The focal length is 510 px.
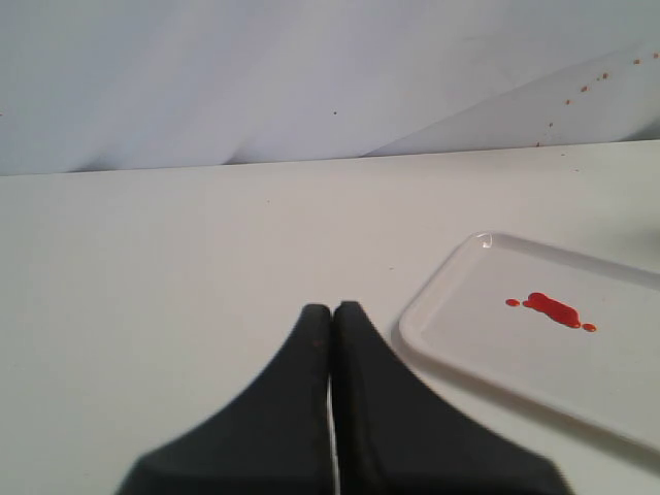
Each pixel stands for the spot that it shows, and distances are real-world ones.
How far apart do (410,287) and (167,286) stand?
0.753 ft

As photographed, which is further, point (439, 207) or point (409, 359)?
point (439, 207)

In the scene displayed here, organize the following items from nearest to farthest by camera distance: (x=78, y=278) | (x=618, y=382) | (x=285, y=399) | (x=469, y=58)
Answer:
(x=285, y=399) < (x=618, y=382) < (x=78, y=278) < (x=469, y=58)

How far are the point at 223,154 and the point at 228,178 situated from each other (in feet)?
0.226

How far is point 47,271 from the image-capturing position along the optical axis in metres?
0.525

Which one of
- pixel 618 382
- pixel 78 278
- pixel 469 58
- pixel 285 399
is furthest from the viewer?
pixel 469 58

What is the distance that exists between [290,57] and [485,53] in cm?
25.6

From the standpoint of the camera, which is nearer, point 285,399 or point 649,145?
point 285,399

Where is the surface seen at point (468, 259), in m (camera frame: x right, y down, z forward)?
(0.135, 0.033, 0.488)

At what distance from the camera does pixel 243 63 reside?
26.86 inches

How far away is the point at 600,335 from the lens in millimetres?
389

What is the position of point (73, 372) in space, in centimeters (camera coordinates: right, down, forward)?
(-19.4, 11.3, 39.2)

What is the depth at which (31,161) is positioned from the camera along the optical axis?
76.8 cm

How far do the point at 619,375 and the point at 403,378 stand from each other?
339mm

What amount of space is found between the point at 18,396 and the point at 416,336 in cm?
29.9

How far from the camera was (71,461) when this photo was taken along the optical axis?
323 mm

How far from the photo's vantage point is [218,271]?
502 millimetres

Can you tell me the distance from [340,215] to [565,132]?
0.375m

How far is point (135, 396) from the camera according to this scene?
36.7 cm

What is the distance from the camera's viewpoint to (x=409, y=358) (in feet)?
1.249

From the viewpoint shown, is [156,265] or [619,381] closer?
[619,381]

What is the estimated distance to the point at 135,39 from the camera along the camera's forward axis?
2.185ft

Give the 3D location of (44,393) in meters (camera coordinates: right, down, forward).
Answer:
(-0.207, 0.124, 0.376)
